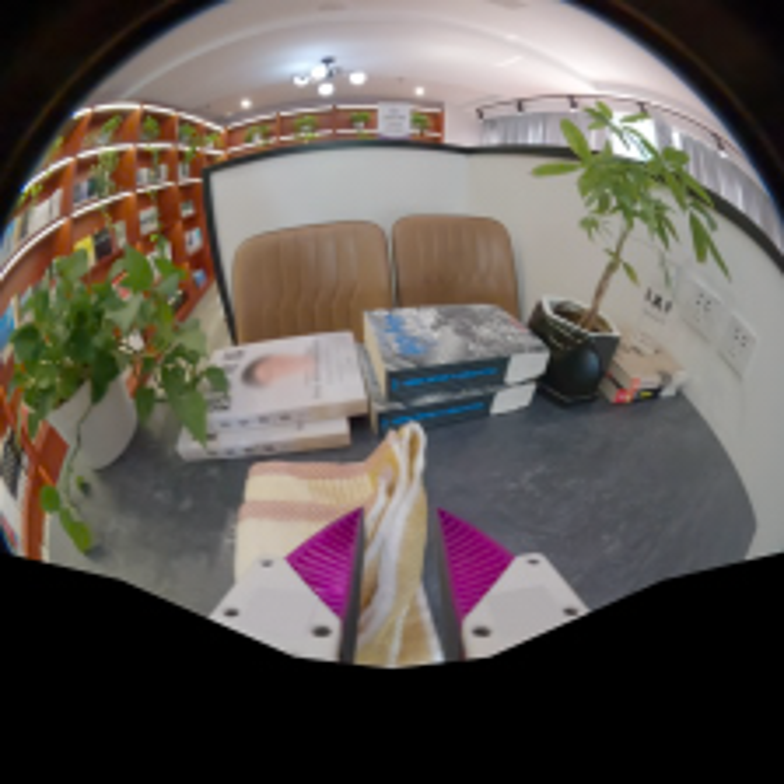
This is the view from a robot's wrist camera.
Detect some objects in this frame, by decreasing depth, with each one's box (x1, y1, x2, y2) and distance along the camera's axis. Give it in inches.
- brown leather chair: [392, 214, 522, 318], 33.5 in
- brown leather chair: [231, 220, 392, 343], 28.4 in
- white book: [206, 332, 368, 430], 13.5 in
- thick gray book: [360, 346, 536, 438], 13.4 in
- thick gray book: [364, 304, 550, 402], 12.8 in
- white book: [178, 420, 350, 462], 12.0 in

